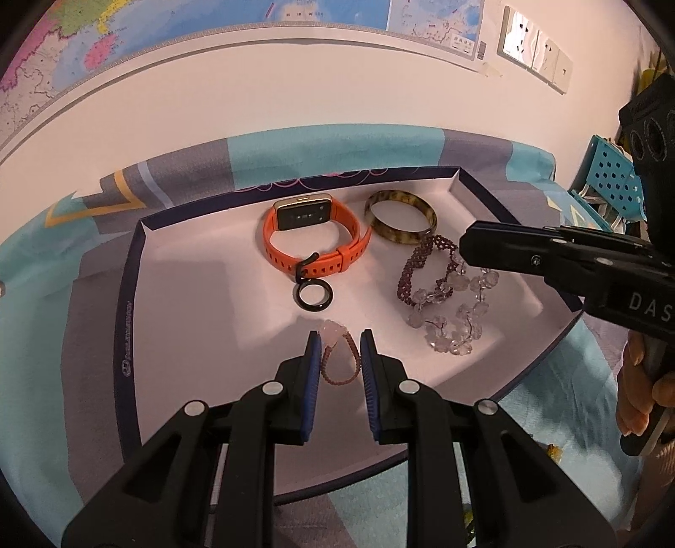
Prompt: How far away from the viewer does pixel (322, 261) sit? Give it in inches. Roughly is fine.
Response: Somewhere near 6 inches.

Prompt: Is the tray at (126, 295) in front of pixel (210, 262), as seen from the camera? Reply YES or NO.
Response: YES.

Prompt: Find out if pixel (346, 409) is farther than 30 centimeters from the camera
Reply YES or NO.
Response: NO.

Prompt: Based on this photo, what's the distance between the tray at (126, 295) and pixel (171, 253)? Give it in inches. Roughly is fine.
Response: It's about 2 inches.

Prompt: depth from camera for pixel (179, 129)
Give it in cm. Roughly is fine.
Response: Estimated at 18 centimeters.

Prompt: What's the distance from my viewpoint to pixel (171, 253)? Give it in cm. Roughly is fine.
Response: It's roughly 16 centimeters from the lens.

